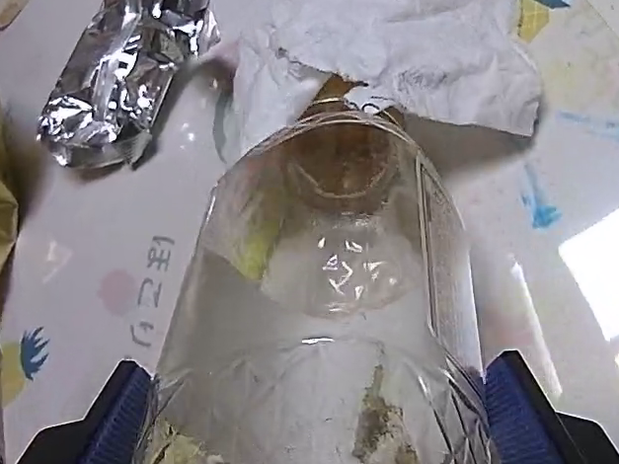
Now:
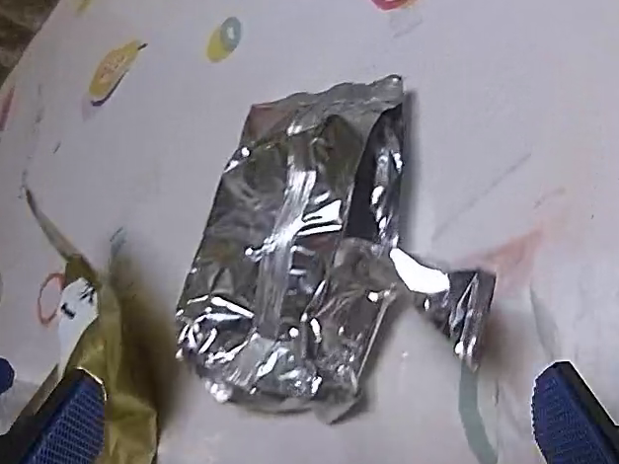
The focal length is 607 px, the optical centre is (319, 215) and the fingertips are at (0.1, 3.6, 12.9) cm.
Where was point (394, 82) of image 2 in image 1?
out of view
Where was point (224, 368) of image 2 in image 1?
[66, 141]
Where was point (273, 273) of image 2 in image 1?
[105, 75]
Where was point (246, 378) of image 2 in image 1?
[80, 141]
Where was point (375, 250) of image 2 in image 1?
[166, 32]
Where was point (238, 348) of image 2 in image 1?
[77, 129]
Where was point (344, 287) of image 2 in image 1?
[145, 65]
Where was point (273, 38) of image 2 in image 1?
out of view
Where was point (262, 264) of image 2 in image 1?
[99, 71]
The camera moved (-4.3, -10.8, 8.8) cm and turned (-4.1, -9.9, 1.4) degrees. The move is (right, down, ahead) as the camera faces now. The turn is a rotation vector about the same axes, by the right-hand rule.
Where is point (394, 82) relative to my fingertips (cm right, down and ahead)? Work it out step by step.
Same point in image 1: out of view, so can't triangulate
Depth ≈ 20.4 cm
Right of the camera ≈ 2.6 cm
Down from the camera ≈ -4.6 cm
From the fingertips = (right, down, depth) - fingertips = (2.6, -4.6, 20.4) - (0.1, 3.6, 12.9) = (2.5, -8.2, 7.5) cm
Between the fingers? no
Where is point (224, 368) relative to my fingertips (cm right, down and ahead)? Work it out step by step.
Same point in image 1: (66, 141)
Lens distortion: large, but it has little effect on this depth
With the camera's turn undone = (66, 141) rotated by (4.1, 9.9, -1.4) degrees = (178, 106)
Shift in y = 106 - 368 = -262 px
Pixels from centre = 106 - 215 = -109 px
Depth = (focal length * move down - pixels from centre * move ahead) / shift = (607 * (-10.8) - (-109) * 8.8) / (-262) = (-6555.6 - (-959.2)) / (-262) = -5596.4 / (-262) = 21.4 cm
Right of the camera ≈ -3.5 cm
Down from the camera ≈ 5.6 cm
From the fingertips = (right, down, depth) - fingertips = (-3.5, 5.6, 21.4) - (0.1, 3.6, 12.9) = (-3.6, 2.0, 8.5) cm
Between the fingers? no
